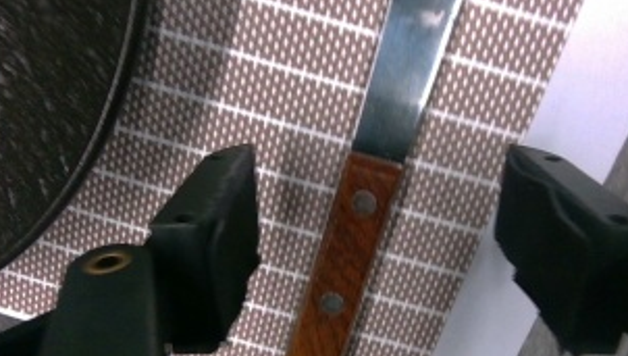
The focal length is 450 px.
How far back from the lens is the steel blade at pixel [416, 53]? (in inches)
About 4.0 in.
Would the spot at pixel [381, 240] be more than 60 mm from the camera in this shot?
Yes.
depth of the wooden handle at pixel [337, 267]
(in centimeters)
About 10.9 cm.
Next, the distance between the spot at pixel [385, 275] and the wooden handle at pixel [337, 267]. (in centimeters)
About 1.9 cm.
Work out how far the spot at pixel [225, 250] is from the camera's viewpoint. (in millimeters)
About 74 mm.
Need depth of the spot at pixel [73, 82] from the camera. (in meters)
About 0.095 m.
